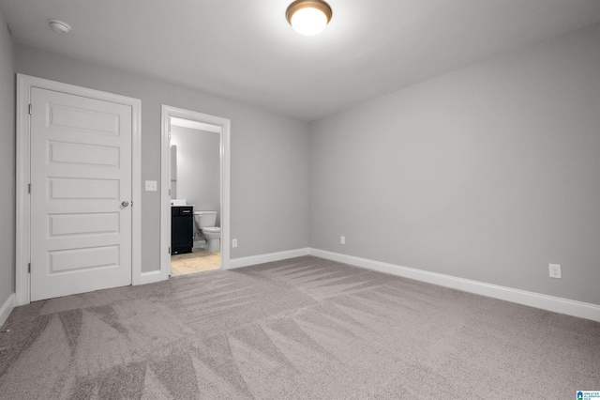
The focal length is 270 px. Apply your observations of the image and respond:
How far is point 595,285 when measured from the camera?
226cm

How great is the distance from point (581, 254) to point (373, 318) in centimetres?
186

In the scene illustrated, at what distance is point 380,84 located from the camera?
11.5 ft

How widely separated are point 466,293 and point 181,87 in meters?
4.18

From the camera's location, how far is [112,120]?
10.1 ft

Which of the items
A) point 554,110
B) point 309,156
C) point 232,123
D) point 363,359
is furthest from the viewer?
point 309,156

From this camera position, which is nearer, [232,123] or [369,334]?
[369,334]

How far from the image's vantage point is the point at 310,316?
2.32 metres

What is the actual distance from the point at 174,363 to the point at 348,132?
3.73 m

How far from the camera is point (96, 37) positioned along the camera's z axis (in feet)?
8.14

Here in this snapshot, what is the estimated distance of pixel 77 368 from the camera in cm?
159

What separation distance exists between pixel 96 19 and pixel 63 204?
5.85 ft

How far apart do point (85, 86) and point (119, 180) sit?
1027mm

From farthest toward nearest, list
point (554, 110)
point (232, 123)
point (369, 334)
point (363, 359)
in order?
point (232, 123)
point (554, 110)
point (369, 334)
point (363, 359)

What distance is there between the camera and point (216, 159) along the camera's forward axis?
20.2 ft

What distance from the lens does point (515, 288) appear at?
2688mm

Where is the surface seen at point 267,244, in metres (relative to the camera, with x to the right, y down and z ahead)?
(-0.53, 0.73, 4.49)

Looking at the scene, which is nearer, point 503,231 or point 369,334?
point 369,334

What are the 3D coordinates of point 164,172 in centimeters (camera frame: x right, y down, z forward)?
(-167, -34, 340)

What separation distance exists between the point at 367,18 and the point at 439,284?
2.88m

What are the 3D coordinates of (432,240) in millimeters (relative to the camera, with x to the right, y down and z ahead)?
(1610, 495, 3336)

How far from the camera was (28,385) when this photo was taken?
1446 mm

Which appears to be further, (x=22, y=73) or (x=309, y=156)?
(x=309, y=156)
